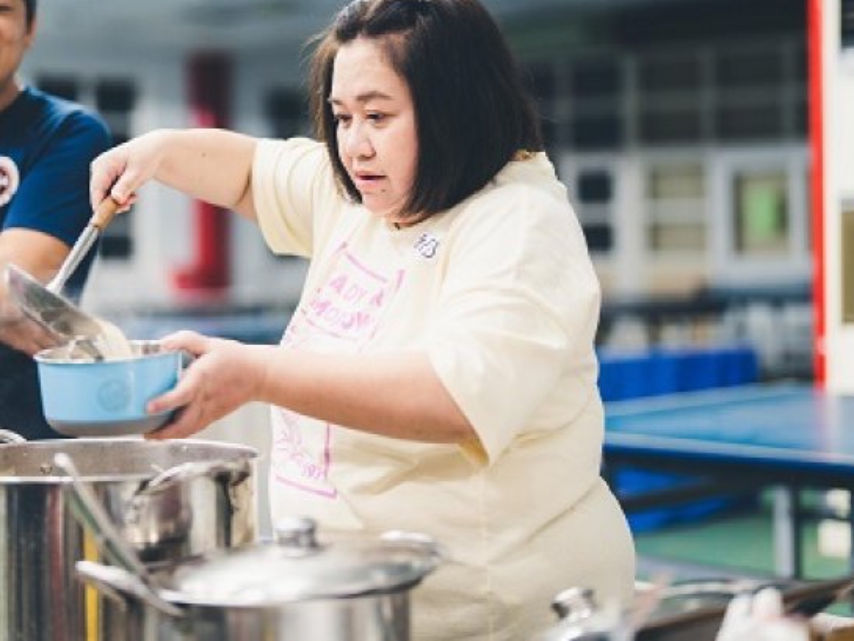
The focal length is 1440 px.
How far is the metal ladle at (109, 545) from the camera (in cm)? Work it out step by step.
Edges: (54, 455), (170, 616)
Real size ≈ 16.8 cm
Apparent size = √((170 − 54)² + (616 − 455)²) = 198 px
Distance = focal length × real size ÷ apparent size = 1440 × 16.8 ÷ 198 = 122.2 cm
